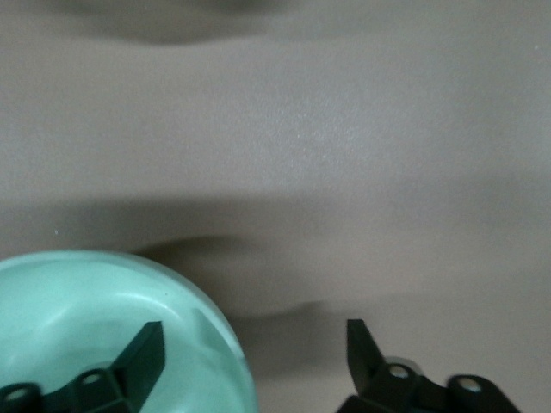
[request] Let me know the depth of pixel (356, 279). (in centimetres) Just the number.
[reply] 16.7
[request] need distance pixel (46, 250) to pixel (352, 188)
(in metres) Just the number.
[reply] 0.147
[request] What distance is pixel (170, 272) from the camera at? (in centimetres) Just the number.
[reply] 14.9
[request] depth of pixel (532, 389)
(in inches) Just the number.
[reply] 7.1
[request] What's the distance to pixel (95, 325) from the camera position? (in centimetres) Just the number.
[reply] 16.1
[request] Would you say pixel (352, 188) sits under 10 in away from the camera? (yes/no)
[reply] Yes.
